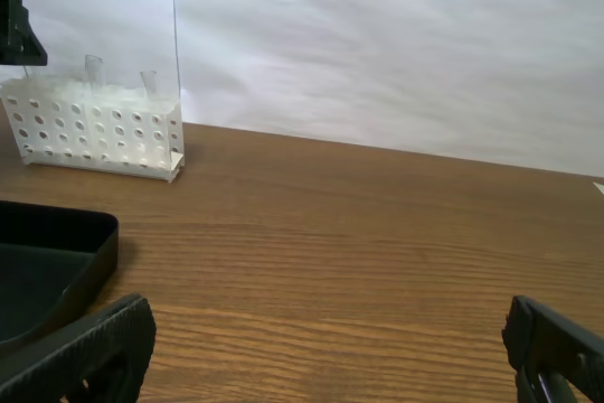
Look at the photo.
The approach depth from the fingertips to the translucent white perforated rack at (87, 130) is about 30.6 cm.
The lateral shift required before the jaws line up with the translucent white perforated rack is 29.7 cm to the left.
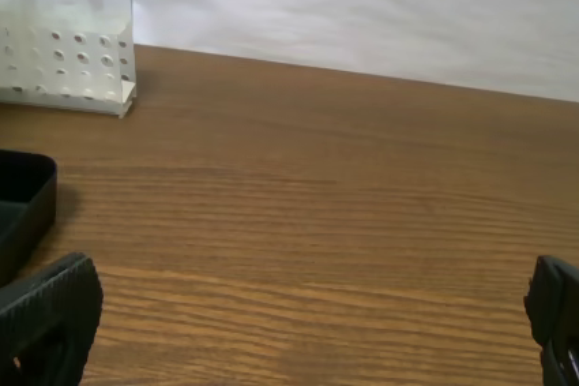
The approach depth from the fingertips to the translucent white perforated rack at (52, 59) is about 30.9 cm.
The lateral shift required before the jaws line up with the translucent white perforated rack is 26.9 cm to the left.
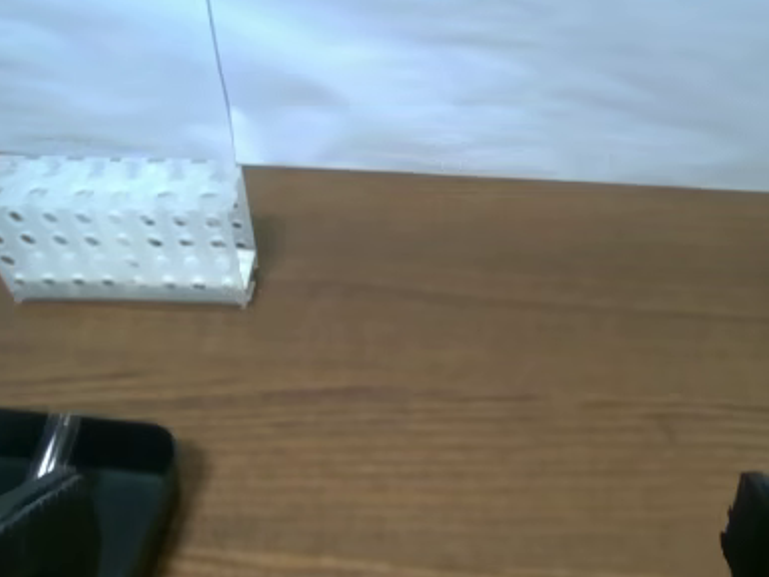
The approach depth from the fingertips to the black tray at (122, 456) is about 18.8 cm.
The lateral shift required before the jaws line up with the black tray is 18.2 cm to the left.
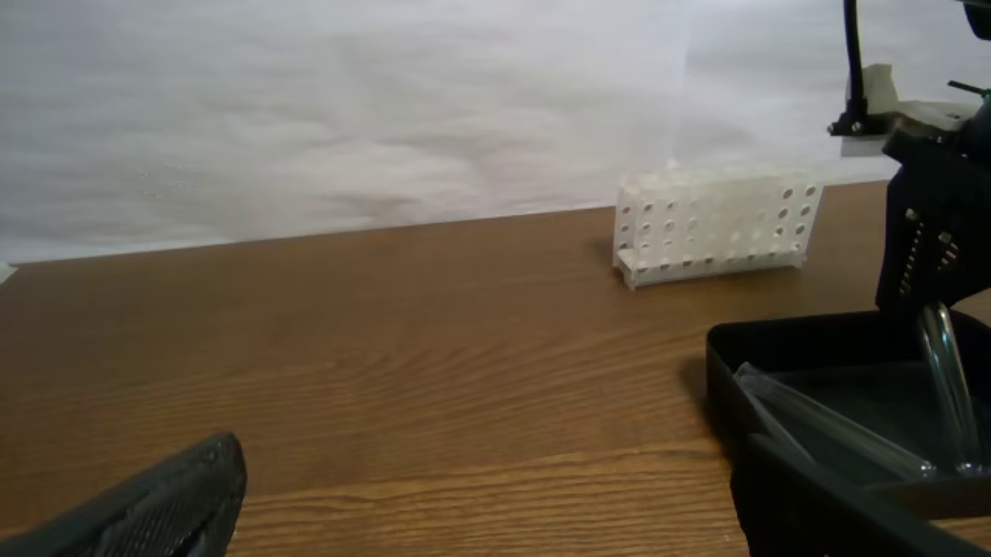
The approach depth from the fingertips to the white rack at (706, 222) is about 36.4 cm.
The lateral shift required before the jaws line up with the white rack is 19.0 cm to the right.
